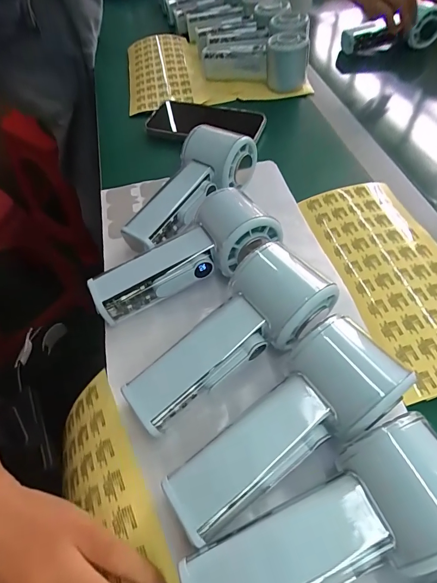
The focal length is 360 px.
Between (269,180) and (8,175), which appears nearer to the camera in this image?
(269,180)

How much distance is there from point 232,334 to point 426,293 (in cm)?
17.5

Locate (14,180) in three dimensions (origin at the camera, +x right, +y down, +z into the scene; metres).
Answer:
(-0.668, -0.364, 1.174)

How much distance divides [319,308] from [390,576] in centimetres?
15.0

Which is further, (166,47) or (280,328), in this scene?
(166,47)

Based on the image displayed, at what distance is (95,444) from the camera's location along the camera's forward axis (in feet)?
0.803

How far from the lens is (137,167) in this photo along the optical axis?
0.542 metres

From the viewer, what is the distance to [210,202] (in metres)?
0.295

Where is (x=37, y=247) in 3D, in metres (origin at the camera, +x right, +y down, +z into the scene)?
(-0.450, -0.110, 0.894)

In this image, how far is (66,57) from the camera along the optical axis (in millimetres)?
679

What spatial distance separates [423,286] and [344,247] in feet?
0.244

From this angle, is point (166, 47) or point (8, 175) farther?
point (8, 175)

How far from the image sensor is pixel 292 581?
0.170 meters

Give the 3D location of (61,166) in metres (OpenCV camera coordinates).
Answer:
(-0.432, -0.344, 0.989)

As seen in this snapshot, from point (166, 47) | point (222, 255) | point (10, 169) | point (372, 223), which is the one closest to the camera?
point (222, 255)

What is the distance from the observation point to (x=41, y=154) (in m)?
1.043

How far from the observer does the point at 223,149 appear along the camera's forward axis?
13.11 inches

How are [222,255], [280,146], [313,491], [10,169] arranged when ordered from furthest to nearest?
[10,169]
[280,146]
[222,255]
[313,491]

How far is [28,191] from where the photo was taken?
1183 millimetres

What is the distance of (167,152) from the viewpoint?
492mm

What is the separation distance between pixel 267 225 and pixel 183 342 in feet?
0.362

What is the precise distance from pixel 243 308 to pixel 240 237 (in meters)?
0.057

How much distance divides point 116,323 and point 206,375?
0.095m
